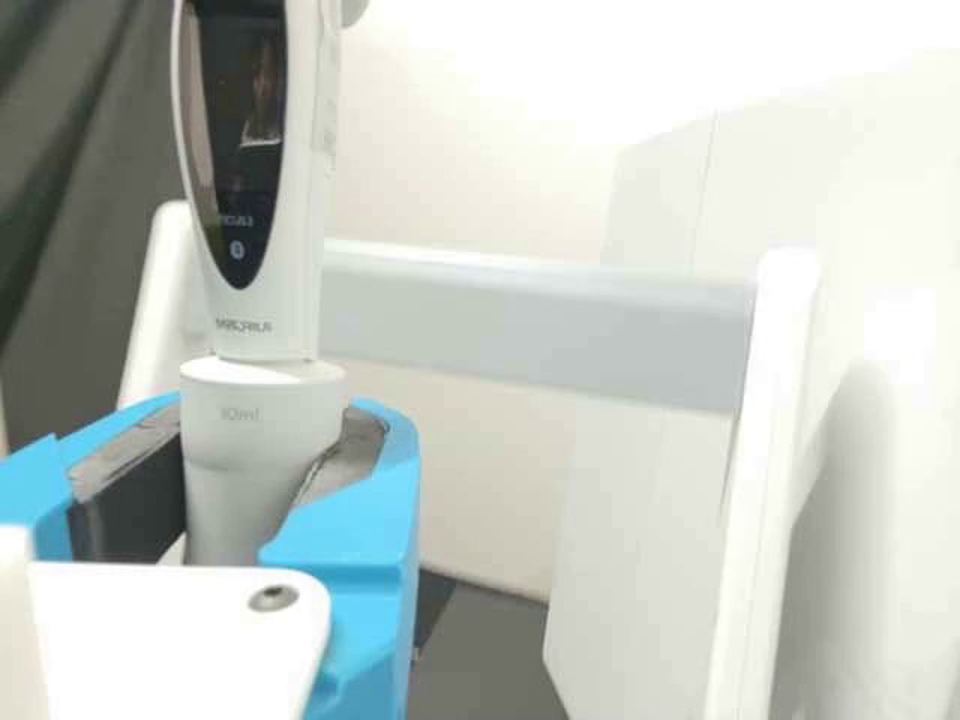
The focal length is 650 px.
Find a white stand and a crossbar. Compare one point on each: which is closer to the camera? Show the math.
White stand: pixel (768, 390), depth ≈ 23.7 cm
Crossbar: pixel (555, 332), depth ≈ 26.4 cm
Depths: 23.7 < 26.4
Closer to the camera: white stand
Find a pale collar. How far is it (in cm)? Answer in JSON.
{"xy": [263, 407], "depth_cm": 10.3}
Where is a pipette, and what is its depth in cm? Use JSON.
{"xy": [294, 248], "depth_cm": 10.4}
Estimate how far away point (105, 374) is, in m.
1.047
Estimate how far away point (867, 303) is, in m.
0.260
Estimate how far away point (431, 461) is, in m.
1.124
